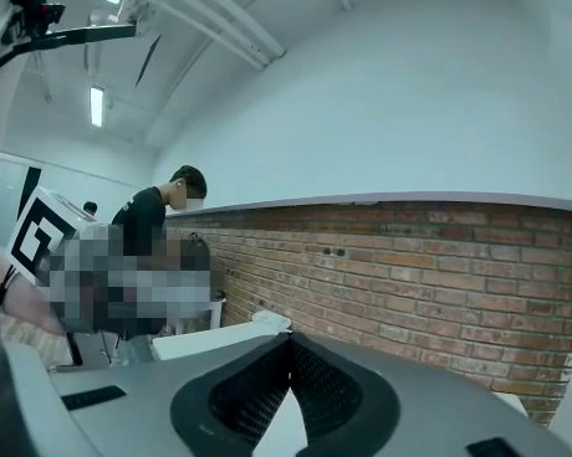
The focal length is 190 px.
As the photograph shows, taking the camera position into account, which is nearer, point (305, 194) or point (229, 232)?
point (305, 194)

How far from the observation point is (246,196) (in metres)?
1.012

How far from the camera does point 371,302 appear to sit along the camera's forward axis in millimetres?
656

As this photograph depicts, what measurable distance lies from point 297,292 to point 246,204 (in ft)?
1.735

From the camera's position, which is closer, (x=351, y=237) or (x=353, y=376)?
(x=353, y=376)

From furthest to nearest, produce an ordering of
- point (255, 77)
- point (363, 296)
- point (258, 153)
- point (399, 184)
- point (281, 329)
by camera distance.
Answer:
point (255, 77) > point (258, 153) > point (281, 329) > point (363, 296) > point (399, 184)

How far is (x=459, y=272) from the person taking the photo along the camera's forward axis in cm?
48.4

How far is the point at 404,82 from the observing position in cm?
55.2

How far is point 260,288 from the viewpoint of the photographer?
1030 millimetres

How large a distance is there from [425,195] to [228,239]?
3.893 ft

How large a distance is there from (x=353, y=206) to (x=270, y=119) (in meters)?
0.678

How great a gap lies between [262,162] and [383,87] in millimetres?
657

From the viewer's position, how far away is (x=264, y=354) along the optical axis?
0.081 metres

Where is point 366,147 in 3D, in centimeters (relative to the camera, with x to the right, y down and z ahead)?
(28.8, -29.8, 62.8)

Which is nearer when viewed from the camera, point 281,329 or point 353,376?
point 353,376

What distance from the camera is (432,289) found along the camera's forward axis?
53.1 cm

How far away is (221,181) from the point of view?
1.210 metres

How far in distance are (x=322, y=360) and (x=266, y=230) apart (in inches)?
40.12

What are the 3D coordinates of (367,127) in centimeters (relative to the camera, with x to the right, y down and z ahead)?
(30.1, -38.3, 63.2)

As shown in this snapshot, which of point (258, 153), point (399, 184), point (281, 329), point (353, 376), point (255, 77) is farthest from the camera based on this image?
point (255, 77)

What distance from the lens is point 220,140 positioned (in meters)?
1.333

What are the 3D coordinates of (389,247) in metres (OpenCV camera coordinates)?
(0.393, 0.069, 0.656)

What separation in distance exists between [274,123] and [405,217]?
0.808 metres
